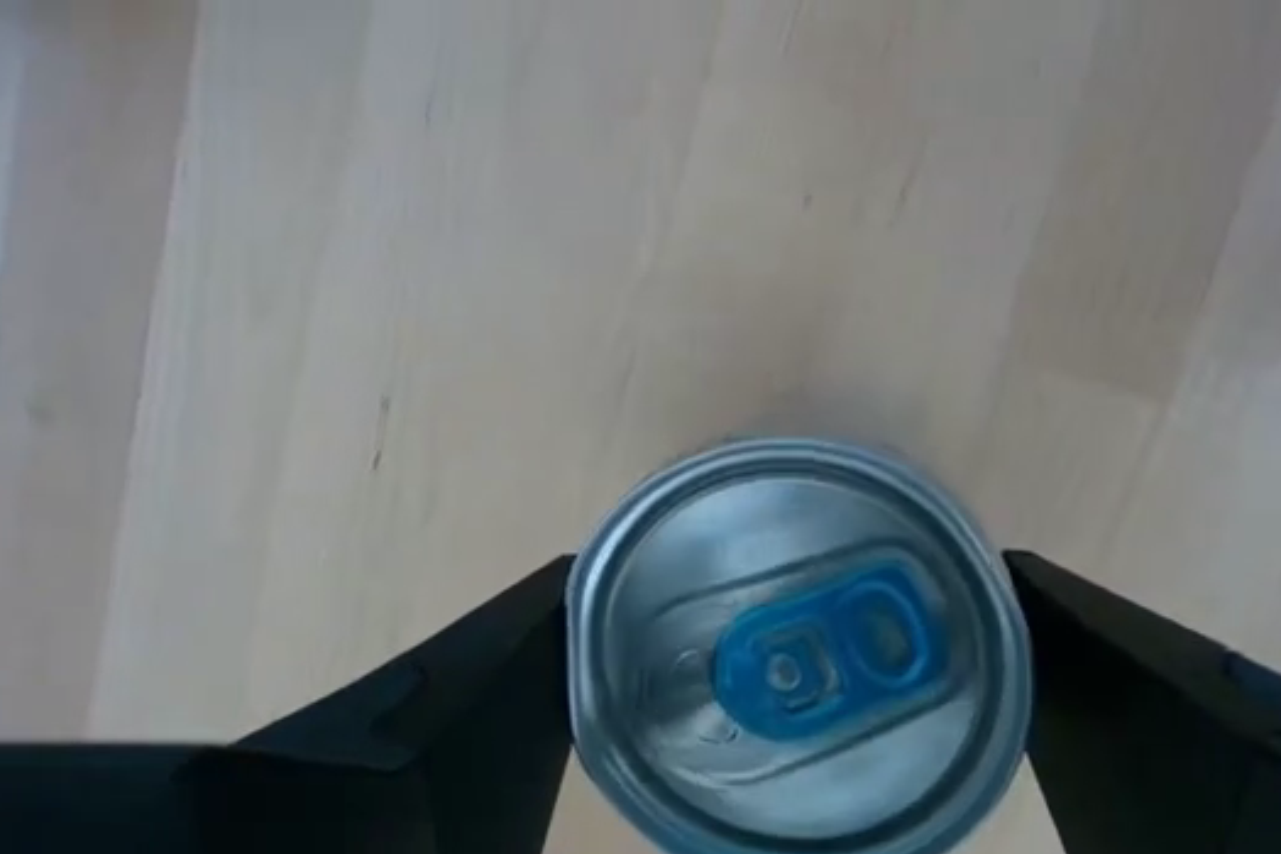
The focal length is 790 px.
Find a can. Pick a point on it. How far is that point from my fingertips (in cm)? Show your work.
Where the fingertips would meet: at (777, 587), depth ≈ 11.0 cm
Can: at (803, 676), depth ≈ 9.0 cm
Forward = object depth − fingertip depth = 9.0 − 11.0 = -2.0 cm
Right of the fingertips ≈ 0.1 cm
Down from the fingertips ≈ 0.7 cm
Total distance = √(forward² + right² + down²) = √((-2.0)² + 0.1² + 0.7²) = 2.1 cm
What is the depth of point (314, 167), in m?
0.21
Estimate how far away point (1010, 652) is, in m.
0.09
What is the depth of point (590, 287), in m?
0.21
